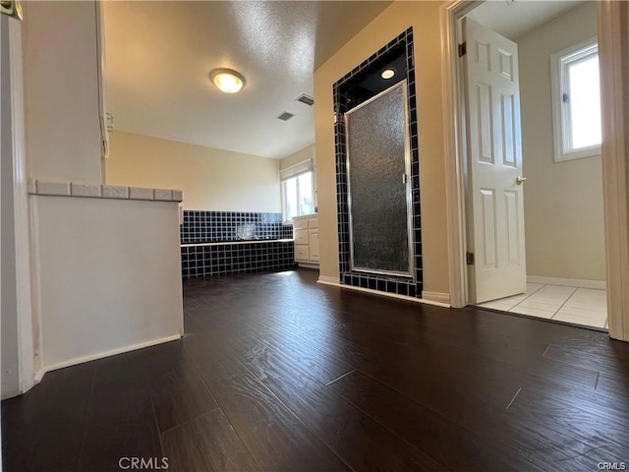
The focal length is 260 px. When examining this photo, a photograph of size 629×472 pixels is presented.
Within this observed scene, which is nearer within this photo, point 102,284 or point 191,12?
point 102,284

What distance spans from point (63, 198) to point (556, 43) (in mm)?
3784

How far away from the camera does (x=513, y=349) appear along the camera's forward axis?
3.49 ft

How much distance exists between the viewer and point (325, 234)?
2758 millimetres

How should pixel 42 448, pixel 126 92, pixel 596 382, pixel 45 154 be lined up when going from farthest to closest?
pixel 126 92 → pixel 45 154 → pixel 596 382 → pixel 42 448

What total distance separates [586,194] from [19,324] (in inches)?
142

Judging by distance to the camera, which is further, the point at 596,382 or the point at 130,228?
the point at 130,228

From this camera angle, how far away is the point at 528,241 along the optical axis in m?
2.57

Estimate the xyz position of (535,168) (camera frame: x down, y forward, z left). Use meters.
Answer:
(-0.65, 2.51, -2.14)

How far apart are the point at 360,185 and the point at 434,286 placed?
1.12 meters

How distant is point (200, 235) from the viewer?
4.61 metres

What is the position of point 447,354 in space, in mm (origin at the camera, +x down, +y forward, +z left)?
(474, 1037, -533)

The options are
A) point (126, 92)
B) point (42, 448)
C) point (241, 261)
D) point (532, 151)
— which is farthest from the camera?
point (241, 261)

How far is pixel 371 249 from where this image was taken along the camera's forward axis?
235 cm

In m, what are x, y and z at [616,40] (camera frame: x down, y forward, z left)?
(-0.81, 1.08, -1.26)

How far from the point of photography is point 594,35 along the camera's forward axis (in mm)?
2154

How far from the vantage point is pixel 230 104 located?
11.0 ft

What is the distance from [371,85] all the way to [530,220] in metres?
2.05

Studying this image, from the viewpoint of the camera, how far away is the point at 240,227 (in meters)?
5.03

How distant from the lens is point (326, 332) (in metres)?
1.31

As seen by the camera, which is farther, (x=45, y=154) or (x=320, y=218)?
(x=320, y=218)

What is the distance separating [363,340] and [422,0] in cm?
229

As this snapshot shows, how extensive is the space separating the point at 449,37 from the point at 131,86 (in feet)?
10.3
